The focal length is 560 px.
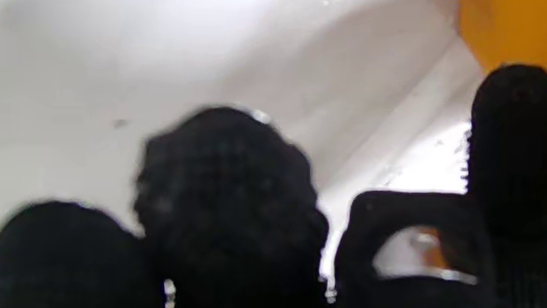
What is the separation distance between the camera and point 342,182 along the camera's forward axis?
0.582 feet

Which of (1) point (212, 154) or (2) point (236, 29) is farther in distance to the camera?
(2) point (236, 29)

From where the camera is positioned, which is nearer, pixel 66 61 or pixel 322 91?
pixel 66 61

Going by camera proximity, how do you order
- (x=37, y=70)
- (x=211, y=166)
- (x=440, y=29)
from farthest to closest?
(x=440, y=29)
(x=37, y=70)
(x=211, y=166)

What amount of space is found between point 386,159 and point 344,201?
0.84 inches

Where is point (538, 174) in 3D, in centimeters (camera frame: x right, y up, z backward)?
(4.4, -0.3, -8.7)

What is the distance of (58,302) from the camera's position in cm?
7.7

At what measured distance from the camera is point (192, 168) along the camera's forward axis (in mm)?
80

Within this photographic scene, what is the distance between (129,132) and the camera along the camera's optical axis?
137 millimetres

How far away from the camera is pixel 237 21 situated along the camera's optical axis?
0.123 m

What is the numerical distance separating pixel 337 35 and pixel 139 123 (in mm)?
50

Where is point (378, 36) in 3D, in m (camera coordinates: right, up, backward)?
(0.026, 0.028, -0.136)

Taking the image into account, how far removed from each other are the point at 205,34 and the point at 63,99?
0.032 m

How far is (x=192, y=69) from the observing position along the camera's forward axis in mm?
128

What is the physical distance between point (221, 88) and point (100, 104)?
2.6 cm

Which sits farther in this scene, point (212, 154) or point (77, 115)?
point (77, 115)

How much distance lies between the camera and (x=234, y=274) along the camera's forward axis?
81mm

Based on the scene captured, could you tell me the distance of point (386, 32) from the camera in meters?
0.137

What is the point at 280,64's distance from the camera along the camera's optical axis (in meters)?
0.134

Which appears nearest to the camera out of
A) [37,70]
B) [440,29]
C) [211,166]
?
[211,166]

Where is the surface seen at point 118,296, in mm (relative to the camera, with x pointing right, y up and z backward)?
(-21, -20, -80)

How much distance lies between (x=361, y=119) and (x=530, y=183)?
0.075 metres
